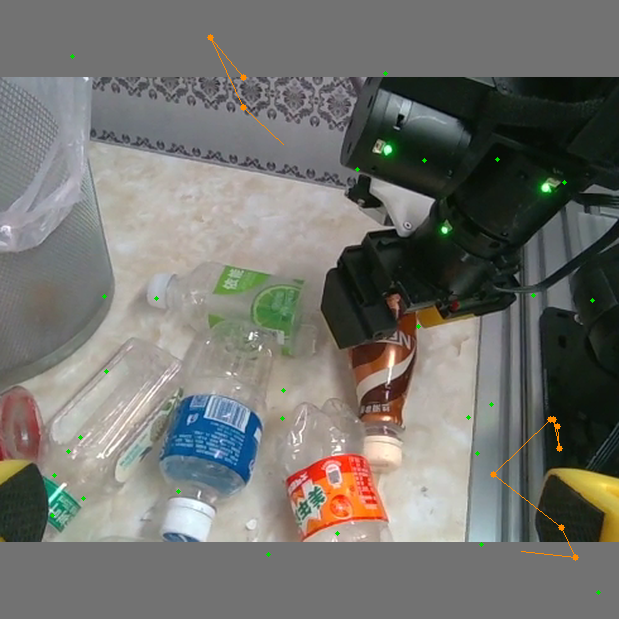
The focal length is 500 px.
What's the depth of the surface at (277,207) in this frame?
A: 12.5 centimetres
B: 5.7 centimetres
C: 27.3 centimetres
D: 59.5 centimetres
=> D: 59.5 centimetres
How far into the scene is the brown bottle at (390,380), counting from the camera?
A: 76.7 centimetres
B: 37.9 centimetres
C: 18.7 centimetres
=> B: 37.9 centimetres
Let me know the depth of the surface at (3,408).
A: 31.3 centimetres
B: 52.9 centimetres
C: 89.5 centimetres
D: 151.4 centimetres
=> A: 31.3 centimetres
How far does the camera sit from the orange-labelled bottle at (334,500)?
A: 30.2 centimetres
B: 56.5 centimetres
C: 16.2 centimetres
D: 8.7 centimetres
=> A: 30.2 centimetres
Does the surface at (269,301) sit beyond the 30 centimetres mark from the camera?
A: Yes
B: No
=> A: Yes
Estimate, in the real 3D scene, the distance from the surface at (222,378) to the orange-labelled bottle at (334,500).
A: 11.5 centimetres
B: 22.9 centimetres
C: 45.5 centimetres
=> A: 11.5 centimetres
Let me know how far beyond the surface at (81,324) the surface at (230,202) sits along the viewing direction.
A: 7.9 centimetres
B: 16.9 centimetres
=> B: 16.9 centimetres
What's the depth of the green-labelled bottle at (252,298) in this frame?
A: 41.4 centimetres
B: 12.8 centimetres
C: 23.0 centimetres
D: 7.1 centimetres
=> A: 41.4 centimetres
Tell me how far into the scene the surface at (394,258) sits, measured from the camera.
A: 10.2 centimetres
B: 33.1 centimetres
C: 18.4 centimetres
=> B: 33.1 centimetres
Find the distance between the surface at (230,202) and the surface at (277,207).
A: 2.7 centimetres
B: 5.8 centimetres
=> B: 5.8 centimetres
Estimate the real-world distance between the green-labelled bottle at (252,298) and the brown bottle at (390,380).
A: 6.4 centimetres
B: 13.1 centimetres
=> B: 13.1 centimetres
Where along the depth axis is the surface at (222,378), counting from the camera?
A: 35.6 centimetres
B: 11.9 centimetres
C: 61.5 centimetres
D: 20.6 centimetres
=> A: 35.6 centimetres
